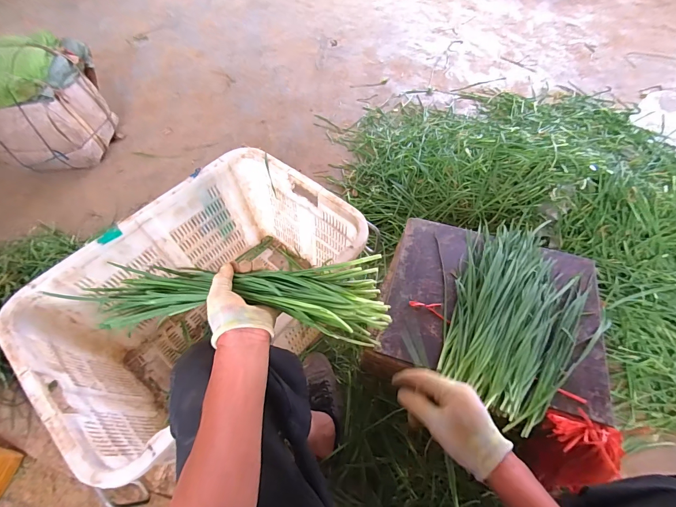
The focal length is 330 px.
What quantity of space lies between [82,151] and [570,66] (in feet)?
7.29

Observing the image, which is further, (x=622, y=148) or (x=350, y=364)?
(x=622, y=148)

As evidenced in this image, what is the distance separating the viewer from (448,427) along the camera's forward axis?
1.257 feet

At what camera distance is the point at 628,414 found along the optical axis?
0.81 m

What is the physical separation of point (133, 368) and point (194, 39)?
1837 mm

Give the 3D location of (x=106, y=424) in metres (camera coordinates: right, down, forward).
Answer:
(-0.446, 0.331, 0.628)

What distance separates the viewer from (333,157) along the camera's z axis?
1356 mm

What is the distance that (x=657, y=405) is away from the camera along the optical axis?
815 millimetres

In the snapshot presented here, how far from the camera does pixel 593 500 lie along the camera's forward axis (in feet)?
1.42

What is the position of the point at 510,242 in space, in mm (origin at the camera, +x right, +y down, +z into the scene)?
(393, -25, 741)

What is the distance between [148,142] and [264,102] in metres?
0.54

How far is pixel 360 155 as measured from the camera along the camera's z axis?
4.379ft

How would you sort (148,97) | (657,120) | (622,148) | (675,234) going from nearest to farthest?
1. (675,234)
2. (622,148)
3. (657,120)
4. (148,97)

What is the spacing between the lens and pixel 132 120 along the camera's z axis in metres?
1.49

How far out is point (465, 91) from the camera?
1.55 m

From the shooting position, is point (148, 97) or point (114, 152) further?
point (148, 97)

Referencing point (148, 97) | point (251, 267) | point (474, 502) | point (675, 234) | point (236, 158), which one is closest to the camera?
point (251, 267)

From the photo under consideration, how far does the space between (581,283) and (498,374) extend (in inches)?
13.42

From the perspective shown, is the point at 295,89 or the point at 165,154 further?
the point at 295,89

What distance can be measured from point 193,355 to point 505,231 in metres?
0.73

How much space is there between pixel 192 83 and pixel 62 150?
70.8cm

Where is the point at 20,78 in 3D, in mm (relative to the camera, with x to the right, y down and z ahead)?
(-1046, -578, 1072)

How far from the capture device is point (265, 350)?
0.42 metres
